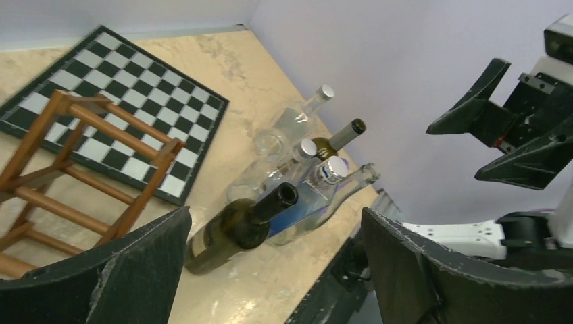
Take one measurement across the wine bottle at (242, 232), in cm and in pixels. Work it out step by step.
Physical size ≈ 6.8 cm
Edges: (228, 205), (251, 249)
Apparent size = sqrt((251 - 228)^2 + (249 - 205)^2) = 50 px
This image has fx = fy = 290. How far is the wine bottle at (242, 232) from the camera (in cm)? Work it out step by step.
Distance = focal length * physical size / apparent size = 290 * 6.8 / 50 = 39.4 cm
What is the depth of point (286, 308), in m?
0.583
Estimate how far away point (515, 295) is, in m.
0.048
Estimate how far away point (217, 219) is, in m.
0.406
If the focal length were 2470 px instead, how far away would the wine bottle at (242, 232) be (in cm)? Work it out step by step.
Distance = focal length * physical size / apparent size = 2470 * 6.8 / 50 = 335.9 cm
